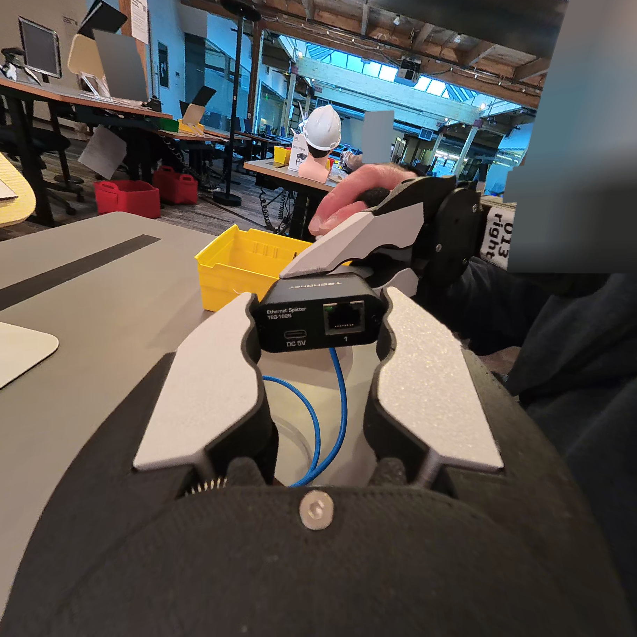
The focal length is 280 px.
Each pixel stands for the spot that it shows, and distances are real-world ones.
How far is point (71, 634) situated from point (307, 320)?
3.51 inches

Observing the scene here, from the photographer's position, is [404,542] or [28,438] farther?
[28,438]

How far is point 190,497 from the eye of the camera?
5.1 cm

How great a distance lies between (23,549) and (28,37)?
11.960 ft

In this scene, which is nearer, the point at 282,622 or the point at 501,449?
the point at 282,622

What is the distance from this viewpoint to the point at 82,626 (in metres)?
0.038

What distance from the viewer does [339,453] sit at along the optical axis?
0.337 metres

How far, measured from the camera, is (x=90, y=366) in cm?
35.5

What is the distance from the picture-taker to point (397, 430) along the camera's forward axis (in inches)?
2.61

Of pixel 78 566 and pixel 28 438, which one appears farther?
pixel 28 438

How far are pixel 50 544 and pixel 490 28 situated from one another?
4.901 m

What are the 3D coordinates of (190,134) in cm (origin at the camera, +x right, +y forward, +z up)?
(-136.8, 297.9, 196.8)

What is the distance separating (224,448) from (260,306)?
58mm

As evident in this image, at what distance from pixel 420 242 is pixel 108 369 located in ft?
1.289

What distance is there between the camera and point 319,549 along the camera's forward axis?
45 millimetres

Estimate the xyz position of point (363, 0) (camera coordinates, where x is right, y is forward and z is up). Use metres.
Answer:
(0.502, 3.092, 3.558)

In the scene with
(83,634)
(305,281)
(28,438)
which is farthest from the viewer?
(28,438)

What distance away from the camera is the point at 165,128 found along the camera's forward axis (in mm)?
2784

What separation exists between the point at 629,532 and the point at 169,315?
55.2cm

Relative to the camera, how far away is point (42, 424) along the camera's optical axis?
28.7 cm

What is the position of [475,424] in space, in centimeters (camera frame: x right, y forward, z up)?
(3.8, 6.8, -2.5)

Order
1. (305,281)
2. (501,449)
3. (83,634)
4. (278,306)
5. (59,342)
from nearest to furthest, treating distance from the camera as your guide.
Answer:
(83,634) → (501,449) → (278,306) → (305,281) → (59,342)

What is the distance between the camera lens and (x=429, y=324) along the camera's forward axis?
10.1cm
